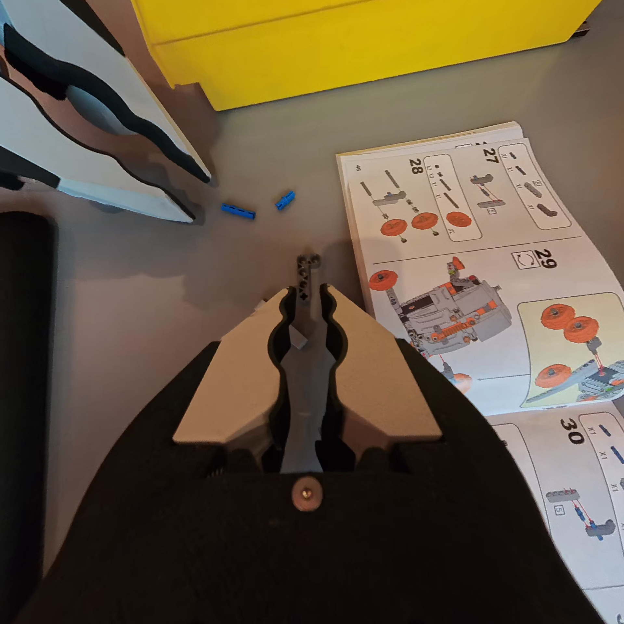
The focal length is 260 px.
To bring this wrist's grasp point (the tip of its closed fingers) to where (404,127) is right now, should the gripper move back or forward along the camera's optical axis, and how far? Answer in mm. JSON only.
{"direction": "forward", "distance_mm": 36}

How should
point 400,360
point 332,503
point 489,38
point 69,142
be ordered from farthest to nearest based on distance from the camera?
point 489,38, point 69,142, point 400,360, point 332,503

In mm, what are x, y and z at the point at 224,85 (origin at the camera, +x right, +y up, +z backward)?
(-61, 157, -181)

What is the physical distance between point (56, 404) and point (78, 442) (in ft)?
0.096

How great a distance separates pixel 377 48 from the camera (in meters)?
0.174

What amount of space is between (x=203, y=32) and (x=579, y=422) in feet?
0.986

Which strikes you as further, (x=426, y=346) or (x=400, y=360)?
(x=426, y=346)

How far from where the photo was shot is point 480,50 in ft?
0.613

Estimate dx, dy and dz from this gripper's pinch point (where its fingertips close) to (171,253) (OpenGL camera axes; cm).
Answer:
(-9.6, 2.8, -2.9)

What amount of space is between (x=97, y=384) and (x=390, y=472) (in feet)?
0.624

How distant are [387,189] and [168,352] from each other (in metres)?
0.179

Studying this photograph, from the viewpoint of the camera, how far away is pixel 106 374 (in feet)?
0.553

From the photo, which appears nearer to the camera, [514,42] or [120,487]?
[120,487]

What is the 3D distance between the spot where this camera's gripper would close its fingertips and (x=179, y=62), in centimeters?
16.3

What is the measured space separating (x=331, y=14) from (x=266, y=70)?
5.0cm

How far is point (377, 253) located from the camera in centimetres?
15.8

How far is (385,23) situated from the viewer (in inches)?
6.31

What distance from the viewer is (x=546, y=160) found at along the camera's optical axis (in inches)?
6.94

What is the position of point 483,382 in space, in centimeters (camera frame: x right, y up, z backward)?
(8.9, -3.6, -13.5)

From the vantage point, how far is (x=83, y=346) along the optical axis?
0.173 m

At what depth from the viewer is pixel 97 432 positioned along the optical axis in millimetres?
162

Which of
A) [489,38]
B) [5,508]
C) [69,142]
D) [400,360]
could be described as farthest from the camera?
[489,38]

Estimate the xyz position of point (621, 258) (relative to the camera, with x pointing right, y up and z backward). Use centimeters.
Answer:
(19.0, 3.3, -16.1)

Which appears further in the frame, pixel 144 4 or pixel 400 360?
pixel 144 4

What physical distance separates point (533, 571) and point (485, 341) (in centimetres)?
10.9

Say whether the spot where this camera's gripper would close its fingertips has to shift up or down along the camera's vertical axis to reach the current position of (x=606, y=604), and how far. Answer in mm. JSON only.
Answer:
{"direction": "down", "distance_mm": 155}

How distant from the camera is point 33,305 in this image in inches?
6.66
